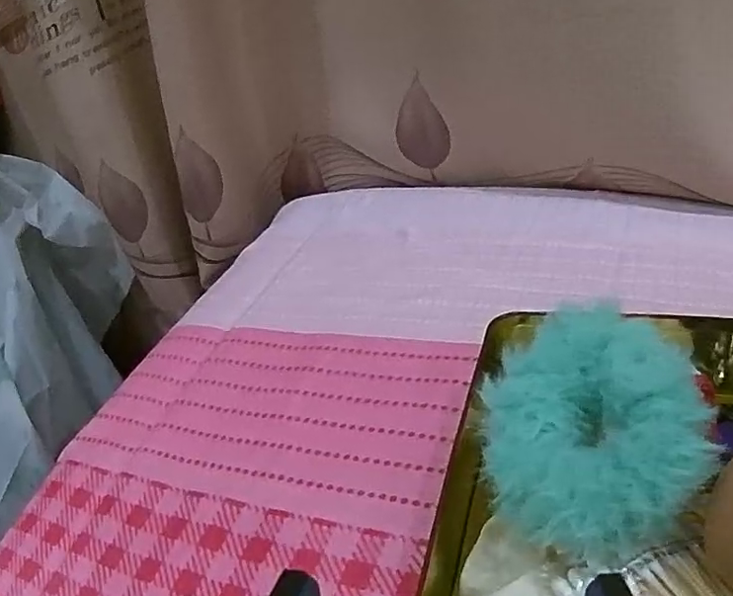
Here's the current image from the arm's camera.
**Is there a patterned curtain in this image? Reply YES or NO.**
YES

**How far off is pixel column 646, row 266 from whoever took this picture (centimeters)? A rough figure will do.**
roughly 37 cm

**Find the fluffy teal scrunchie. Give the pixel, then the depth in centimeters. If something is missing from the image, reply 'null'.**
column 594, row 430, 18 cm

**How far from the camera would you say the gold tin box @ column 449, row 490 is (centimeters)? A rough figure will do. If something is missing from the image, reply 'null'.**
roughly 20 cm

